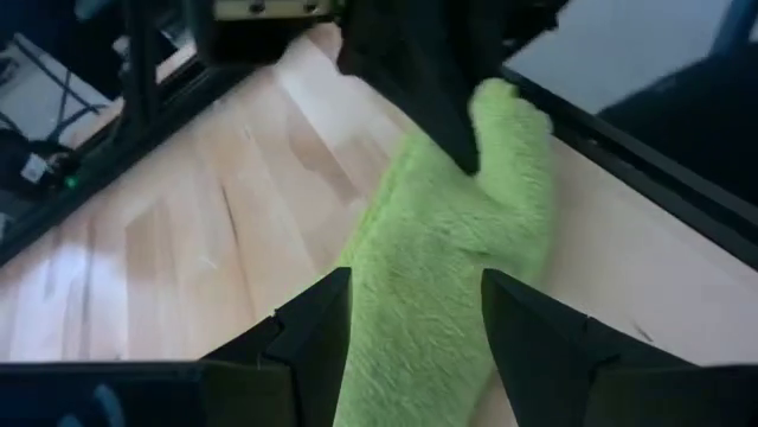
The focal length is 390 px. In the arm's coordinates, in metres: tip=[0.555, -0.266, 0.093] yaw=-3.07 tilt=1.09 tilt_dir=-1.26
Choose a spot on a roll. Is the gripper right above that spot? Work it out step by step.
Roll: pixel (439, 261)
Going straight down, the gripper lands at: (453, 331)
Offset right in the picture ~ 0.001 m
Offset up in the picture ~ 0.023 m
Picture right, in the arm's axes = (cos(yaw), sin(yaw)) = (cos(-3.07), sin(-3.07)) = (-0.997, -0.072)
Picture up, in the arm's axes = (-sin(yaw), cos(yaw)) = (0.072, -0.997)
Move = offset right * picture right + offset up * picture up = 0.001 * (-0.997, -0.072) + 0.023 * (0.072, -0.997) = (0.001, -0.023) m
New position = tip + move = (0.555, -0.266) + (0.001, -0.023) = (0.556, -0.289) m
Length of the move = sqrt(0.001**2 + (-0.023)**2) = 0.023 m
Lined up (within 0.02 m)? 0.023 >= 0.02, so no
